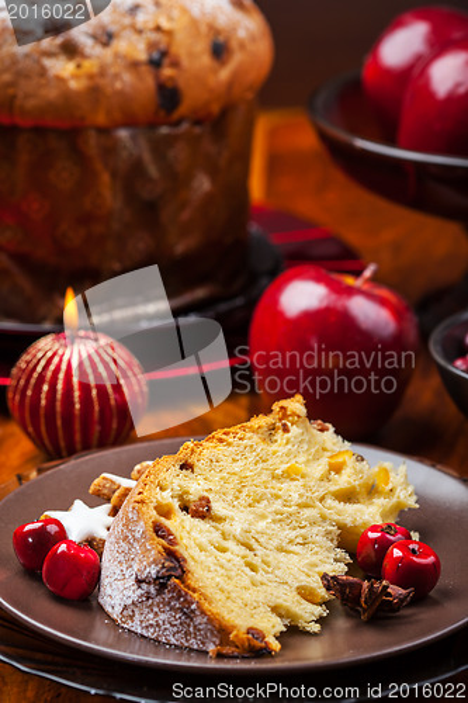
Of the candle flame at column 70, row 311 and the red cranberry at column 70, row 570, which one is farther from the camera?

candle flame

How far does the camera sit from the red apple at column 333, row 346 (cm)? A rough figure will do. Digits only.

74

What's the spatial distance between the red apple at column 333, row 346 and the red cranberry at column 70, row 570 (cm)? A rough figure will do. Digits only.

22

